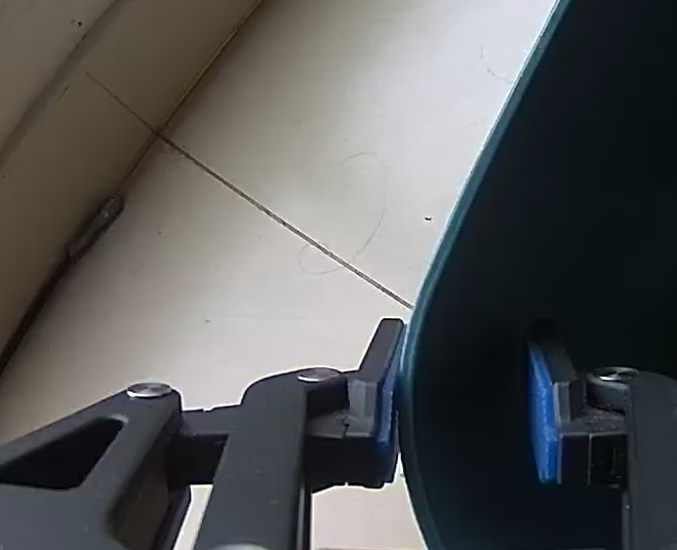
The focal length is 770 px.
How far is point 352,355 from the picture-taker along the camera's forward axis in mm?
463

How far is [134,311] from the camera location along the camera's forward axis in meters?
0.553

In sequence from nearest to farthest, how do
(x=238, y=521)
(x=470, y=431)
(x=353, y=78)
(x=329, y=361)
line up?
(x=238, y=521) → (x=470, y=431) → (x=329, y=361) → (x=353, y=78)

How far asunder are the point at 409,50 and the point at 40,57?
27.2 centimetres

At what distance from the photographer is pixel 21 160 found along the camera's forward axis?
0.543m

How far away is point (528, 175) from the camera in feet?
0.484

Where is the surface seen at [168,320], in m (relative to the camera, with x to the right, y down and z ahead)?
(-0.121, 0.034, 0.536)

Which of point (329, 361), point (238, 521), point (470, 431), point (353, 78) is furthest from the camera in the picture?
point (353, 78)

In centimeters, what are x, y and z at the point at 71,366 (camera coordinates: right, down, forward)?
(-20.6, 7.5, 56.4)

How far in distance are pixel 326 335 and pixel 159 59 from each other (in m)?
0.267

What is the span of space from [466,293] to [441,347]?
0.011 metres

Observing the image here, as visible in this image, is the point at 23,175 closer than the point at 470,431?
No

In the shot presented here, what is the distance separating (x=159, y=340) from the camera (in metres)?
0.533

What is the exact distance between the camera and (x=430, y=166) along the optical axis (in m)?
0.486

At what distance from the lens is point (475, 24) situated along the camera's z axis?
510mm

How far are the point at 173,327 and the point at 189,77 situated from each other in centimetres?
21.1

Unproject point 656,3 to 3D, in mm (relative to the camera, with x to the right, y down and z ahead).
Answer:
(75, -64, 162)

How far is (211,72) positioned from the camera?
0.608m

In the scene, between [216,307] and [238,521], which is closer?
[238,521]

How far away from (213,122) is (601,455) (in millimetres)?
525

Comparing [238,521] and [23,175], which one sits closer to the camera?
[238,521]

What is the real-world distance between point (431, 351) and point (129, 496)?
0.201 feet

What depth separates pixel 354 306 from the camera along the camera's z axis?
474mm
